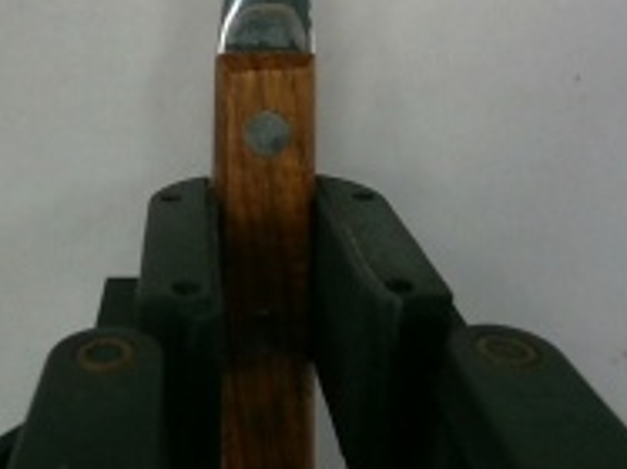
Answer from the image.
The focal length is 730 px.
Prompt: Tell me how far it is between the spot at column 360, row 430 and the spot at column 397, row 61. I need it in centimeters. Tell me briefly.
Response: About 6 centimeters, straight-line.

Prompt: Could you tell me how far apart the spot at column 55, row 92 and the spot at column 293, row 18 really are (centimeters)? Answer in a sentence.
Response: It's about 4 centimeters.

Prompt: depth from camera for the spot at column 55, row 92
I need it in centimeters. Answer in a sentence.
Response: Its depth is about 10 centimeters.

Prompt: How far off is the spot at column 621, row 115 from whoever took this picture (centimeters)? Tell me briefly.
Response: 12 centimeters from the camera.

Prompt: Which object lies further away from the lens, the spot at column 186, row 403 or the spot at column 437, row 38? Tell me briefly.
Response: Looks like the spot at column 437, row 38.

